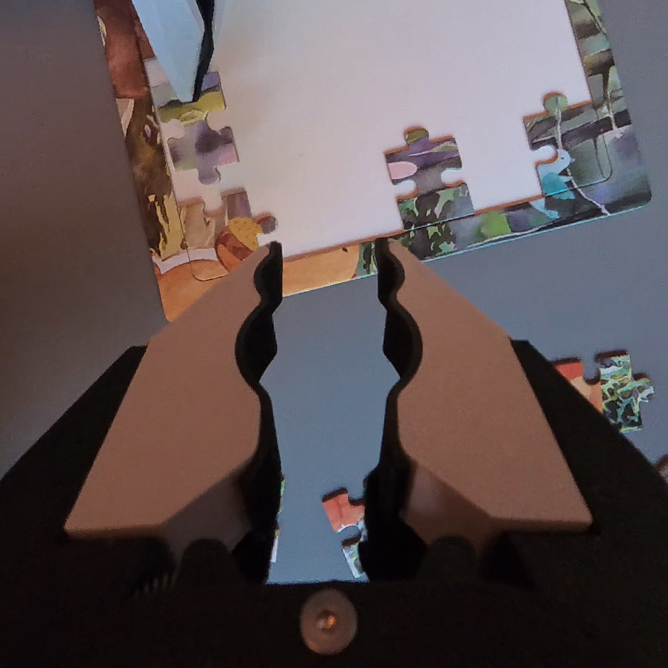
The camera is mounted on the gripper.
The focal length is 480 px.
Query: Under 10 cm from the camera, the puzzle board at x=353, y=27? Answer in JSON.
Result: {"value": false}
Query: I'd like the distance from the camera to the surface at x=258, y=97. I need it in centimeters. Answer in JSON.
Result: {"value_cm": 20.1}
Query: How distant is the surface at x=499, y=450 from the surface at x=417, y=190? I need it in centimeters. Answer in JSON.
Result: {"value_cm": 15.0}
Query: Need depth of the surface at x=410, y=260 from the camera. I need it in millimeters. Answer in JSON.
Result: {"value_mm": 121}
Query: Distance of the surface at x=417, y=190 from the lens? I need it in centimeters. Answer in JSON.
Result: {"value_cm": 20.1}
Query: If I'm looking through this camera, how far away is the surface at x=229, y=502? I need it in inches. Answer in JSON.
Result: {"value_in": 2.8}
